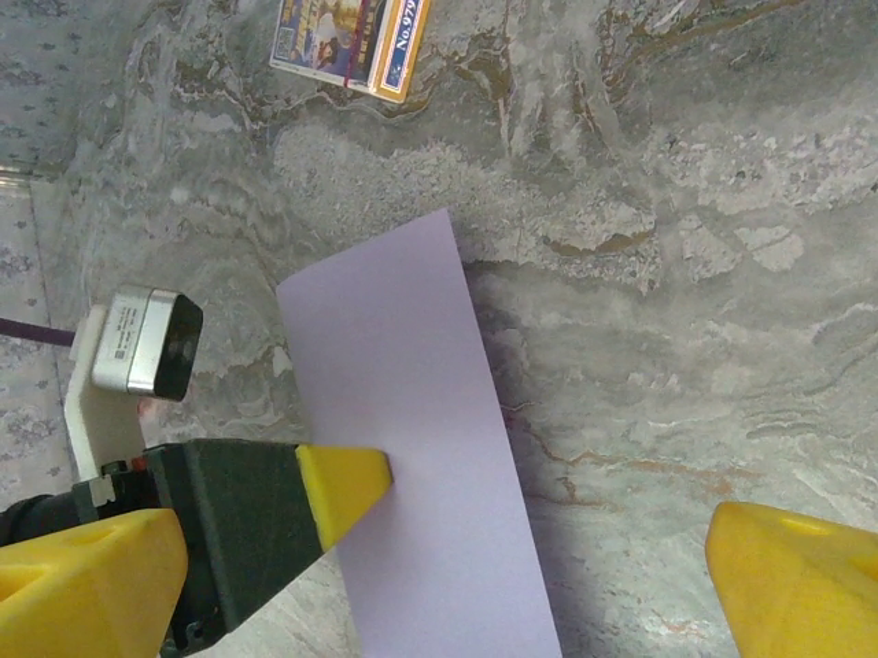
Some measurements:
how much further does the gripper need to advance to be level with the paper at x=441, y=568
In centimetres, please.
~7.0 centimeters.

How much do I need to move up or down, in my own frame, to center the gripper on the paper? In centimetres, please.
9.0 centimeters down.

